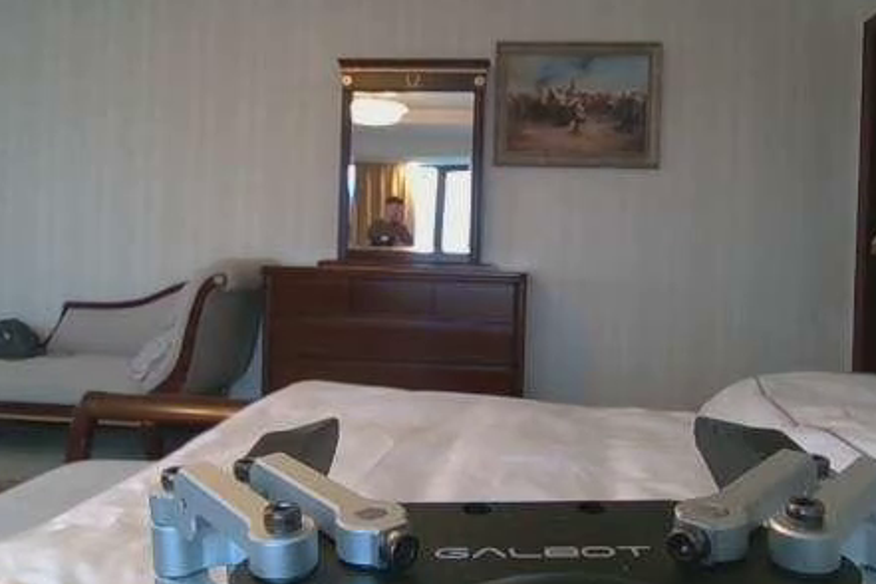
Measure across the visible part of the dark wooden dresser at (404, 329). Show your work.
Actual size ≈ 108.2 cm
Edge pixels: (263, 328), (523, 330)
Size in the image = √((523 - 263)² + (330 - 328)²) = 260 px
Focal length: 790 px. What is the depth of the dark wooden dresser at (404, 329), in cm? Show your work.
Depth = focal length × actual size / size in the image = 790 × 108.2 / 260 = 328.8 cm
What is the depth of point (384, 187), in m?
3.638
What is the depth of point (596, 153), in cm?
358.3
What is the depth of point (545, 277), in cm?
360.6
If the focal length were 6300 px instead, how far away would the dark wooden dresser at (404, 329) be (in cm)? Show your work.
Depth = focal length × actual size / size in the image = 6300 × 108.2 / 260 = 2621.8 cm
